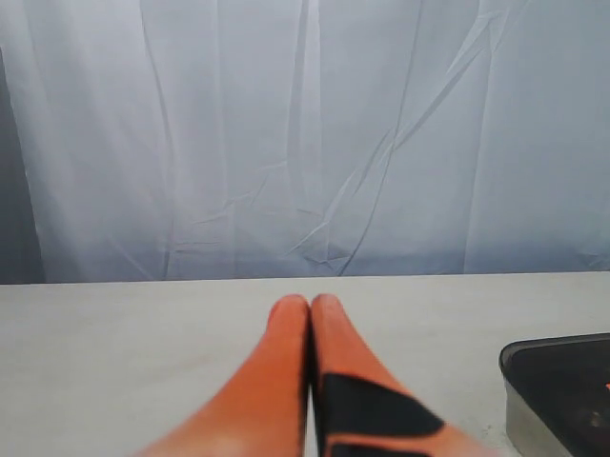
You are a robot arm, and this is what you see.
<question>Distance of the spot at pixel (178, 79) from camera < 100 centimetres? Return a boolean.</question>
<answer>true</answer>
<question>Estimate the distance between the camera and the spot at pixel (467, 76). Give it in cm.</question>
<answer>70.7 centimetres</answer>
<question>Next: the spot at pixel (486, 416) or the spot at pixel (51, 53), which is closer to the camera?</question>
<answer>the spot at pixel (486, 416)</answer>
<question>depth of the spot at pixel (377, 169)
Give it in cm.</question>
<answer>74.4 centimetres</answer>
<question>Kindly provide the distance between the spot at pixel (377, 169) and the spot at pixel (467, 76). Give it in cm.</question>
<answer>19.0 centimetres</answer>
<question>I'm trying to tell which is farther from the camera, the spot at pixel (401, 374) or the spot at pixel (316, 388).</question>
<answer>the spot at pixel (401, 374)</answer>
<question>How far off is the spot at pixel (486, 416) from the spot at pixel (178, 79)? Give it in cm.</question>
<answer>56.4 centimetres</answer>
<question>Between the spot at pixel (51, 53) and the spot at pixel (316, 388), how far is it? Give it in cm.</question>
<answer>69.7 centimetres</answer>
